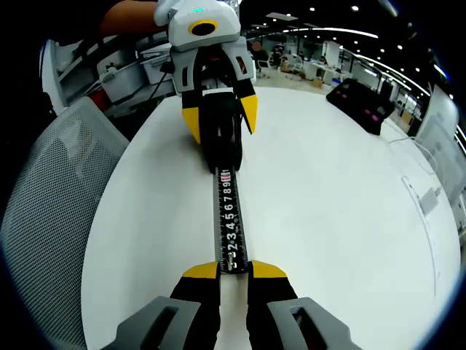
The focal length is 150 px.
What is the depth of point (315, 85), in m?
2.772
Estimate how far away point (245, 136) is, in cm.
23.9
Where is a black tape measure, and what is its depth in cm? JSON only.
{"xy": [231, 242], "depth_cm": 12.6}
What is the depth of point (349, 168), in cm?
19.7
